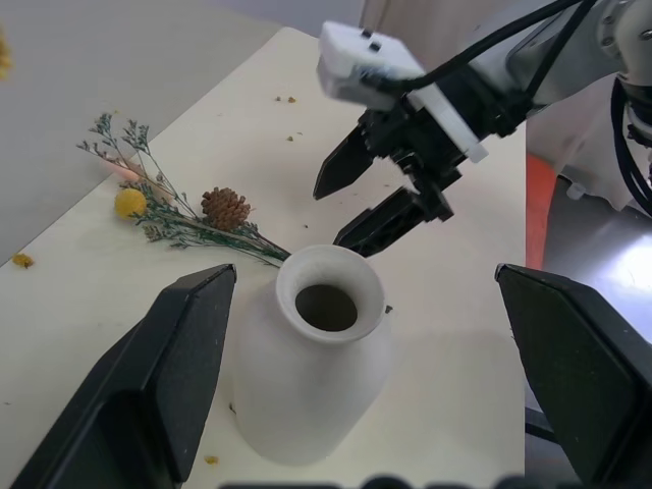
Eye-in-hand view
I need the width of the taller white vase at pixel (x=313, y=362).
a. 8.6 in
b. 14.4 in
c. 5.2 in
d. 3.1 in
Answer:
d
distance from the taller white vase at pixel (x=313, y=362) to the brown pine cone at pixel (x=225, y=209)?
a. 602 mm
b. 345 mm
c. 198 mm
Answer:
c
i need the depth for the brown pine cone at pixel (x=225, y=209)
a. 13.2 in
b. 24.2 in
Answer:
a
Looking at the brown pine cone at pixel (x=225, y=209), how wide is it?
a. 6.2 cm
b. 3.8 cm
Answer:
b
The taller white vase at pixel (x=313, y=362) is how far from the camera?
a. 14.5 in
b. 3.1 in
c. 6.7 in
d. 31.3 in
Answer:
c
